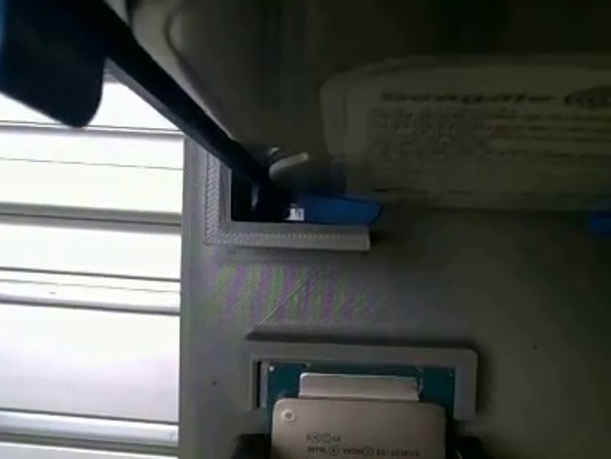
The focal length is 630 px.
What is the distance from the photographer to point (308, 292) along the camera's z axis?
0.526ft

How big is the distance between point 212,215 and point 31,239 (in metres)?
0.074

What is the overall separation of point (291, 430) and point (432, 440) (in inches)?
1.30

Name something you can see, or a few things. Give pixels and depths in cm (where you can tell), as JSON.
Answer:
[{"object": "white-rimmed holder", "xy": [364, 358], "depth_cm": 15.0}, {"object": "silver hard drive", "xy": [565, 124]}]

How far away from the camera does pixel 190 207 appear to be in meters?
0.164

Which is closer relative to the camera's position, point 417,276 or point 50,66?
point 50,66

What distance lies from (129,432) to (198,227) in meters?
0.060

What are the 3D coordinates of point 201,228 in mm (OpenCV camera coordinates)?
(-27, 0, 163)

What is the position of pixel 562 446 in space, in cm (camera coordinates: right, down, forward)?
(6.5, 5.5, 15.7)

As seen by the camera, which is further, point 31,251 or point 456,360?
point 31,251

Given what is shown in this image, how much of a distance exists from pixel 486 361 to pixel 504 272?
23mm

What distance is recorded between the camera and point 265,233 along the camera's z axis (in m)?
0.123

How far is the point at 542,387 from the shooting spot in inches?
6.18

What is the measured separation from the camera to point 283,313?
161 mm

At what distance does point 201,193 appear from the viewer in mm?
164

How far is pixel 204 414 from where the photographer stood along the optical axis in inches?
6.37

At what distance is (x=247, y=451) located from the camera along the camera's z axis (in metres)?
0.138
